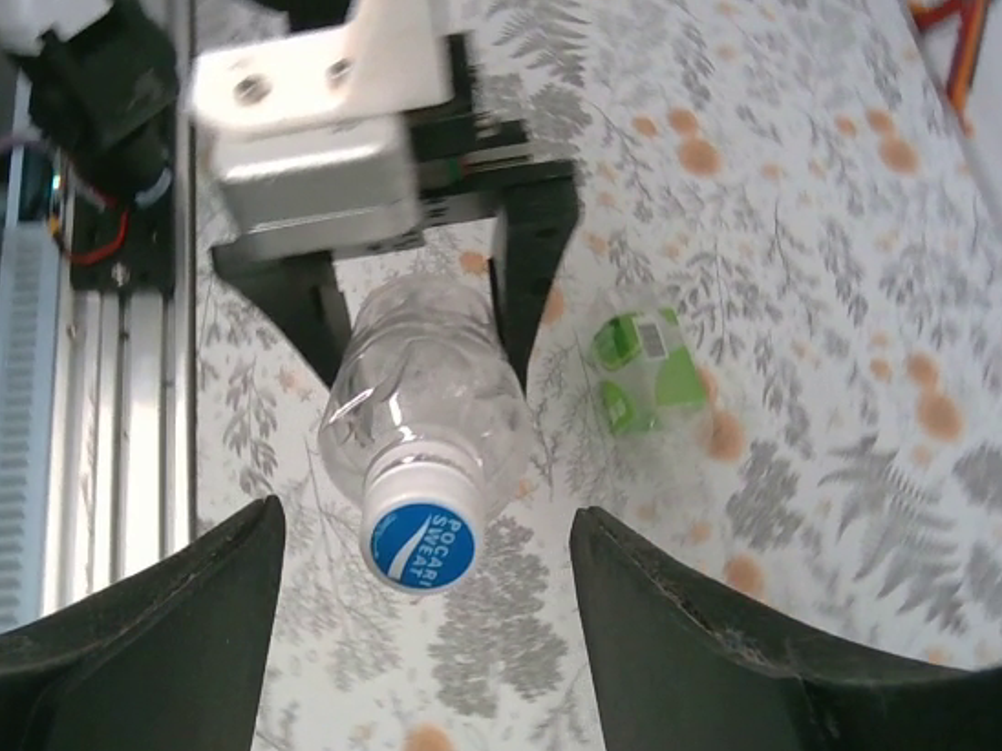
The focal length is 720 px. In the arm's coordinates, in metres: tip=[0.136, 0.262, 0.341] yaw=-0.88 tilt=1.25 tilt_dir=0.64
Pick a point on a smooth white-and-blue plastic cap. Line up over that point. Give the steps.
Smooth white-and-blue plastic cap: pixel (417, 534)
Going straight down, the gripper lands at: (417, 539)
Gap right in the picture ≈ 0.000 m
Gap up in the picture ≈ 0.001 m
Picture right, in the arm's axes = (cos(yaw), sin(yaw)) = (cos(-0.88), sin(-0.88)) = (0.637, -0.771)
Picture up, in the arm's axes = (-sin(yaw), cos(yaw)) = (0.771, 0.637)
Move = gap right × picture right + gap up × picture up = 0.000 × (0.637, -0.771) + 0.001 × (0.771, 0.637) = (0.001, 0.001) m
Goal = tip + move = (0.136, 0.262) + (0.001, 0.001) = (0.137, 0.263) m
Length of the move = √(0.001² + 0.001²) = 0.001 m
Lined up before the move (within 0.02 m)? 0.001 < 0.02, so yes
